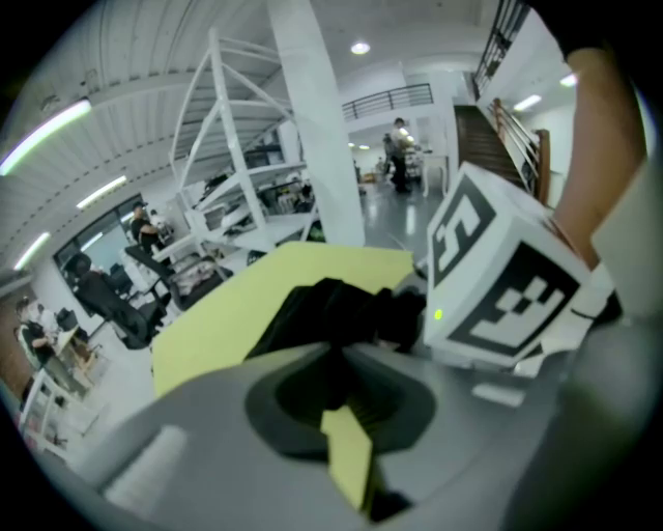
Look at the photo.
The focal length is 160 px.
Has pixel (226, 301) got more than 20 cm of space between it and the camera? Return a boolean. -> True
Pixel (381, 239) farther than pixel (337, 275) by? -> 106.8 cm.
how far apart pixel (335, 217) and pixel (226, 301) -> 85.1 cm.
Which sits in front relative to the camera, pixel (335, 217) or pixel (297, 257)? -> Pixel (297, 257).
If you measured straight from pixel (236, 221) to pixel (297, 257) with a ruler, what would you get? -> 101.2 cm.
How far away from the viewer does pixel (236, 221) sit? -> 115.7 cm.
